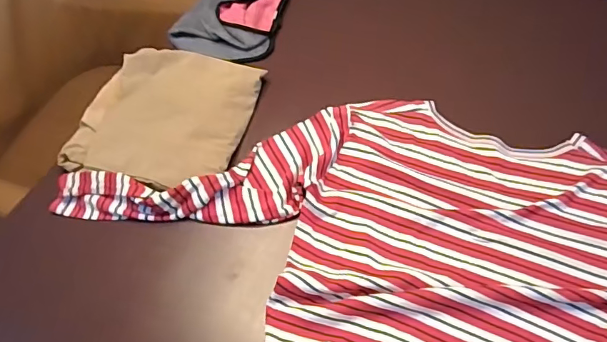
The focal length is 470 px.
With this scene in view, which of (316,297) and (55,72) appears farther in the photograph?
(55,72)

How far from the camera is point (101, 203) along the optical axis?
0.678m

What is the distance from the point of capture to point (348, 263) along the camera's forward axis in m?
0.576

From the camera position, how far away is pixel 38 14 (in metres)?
1.305

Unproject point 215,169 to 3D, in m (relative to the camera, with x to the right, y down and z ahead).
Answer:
(-0.120, 0.000, 0.659)

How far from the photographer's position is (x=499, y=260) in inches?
21.69

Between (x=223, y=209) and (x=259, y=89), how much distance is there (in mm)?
230

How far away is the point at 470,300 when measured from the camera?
52.0 centimetres

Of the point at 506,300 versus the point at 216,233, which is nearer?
the point at 506,300

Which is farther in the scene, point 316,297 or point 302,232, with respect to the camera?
point 302,232

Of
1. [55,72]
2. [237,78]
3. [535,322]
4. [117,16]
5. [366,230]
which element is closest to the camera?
[535,322]

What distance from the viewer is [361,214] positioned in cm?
61.8

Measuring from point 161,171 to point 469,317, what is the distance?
448mm

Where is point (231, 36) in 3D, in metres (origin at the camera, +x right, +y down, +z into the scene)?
(-0.124, -0.232, 0.847)

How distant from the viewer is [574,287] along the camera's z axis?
1.687 ft

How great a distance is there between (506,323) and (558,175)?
0.235 m

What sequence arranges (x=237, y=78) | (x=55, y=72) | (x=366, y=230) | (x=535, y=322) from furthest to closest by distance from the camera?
1. (x=55, y=72)
2. (x=237, y=78)
3. (x=366, y=230)
4. (x=535, y=322)

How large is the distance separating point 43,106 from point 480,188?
120.5 centimetres

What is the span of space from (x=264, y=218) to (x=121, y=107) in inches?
12.51

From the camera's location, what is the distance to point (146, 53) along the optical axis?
31.16 inches

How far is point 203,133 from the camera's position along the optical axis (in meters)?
0.708

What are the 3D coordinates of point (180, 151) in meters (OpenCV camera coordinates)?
(-0.174, -0.027, 0.685)

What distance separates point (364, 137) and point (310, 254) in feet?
0.665
